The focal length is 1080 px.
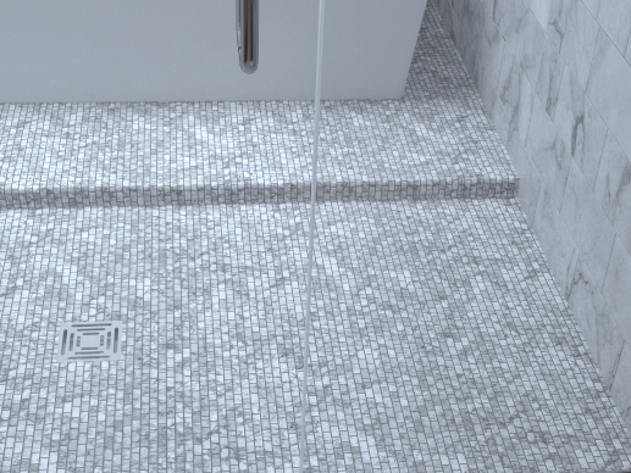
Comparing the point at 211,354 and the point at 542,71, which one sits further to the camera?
the point at 542,71

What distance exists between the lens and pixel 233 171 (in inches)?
162

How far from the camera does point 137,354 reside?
350cm

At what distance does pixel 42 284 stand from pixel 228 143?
983mm

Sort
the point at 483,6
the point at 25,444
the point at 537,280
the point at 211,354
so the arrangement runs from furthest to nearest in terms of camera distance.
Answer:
the point at 483,6, the point at 537,280, the point at 211,354, the point at 25,444

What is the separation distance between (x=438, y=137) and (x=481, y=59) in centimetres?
52

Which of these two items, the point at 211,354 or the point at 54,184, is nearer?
the point at 211,354

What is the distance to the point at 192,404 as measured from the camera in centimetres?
344

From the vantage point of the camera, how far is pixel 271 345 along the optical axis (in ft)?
12.0

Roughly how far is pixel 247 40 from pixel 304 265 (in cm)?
256

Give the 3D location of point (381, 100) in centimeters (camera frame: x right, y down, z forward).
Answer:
(28, -58, 465)

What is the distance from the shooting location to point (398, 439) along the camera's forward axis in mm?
3683

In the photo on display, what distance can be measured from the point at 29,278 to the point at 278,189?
3.26 feet

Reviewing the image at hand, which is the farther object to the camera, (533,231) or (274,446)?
(533,231)

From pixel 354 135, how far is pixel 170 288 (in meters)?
1.14

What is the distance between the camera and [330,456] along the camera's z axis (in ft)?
11.6

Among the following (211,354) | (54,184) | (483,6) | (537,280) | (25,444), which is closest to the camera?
(25,444)

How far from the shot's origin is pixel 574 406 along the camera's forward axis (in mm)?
4090

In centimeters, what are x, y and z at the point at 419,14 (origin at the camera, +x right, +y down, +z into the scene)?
(44, -94, 466)

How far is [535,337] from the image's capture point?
4.13 metres

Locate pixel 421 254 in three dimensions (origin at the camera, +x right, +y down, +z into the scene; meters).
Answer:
(0.41, 0.07, 4.14)

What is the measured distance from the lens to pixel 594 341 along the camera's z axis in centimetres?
420

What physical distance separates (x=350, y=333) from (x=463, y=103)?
1.45m
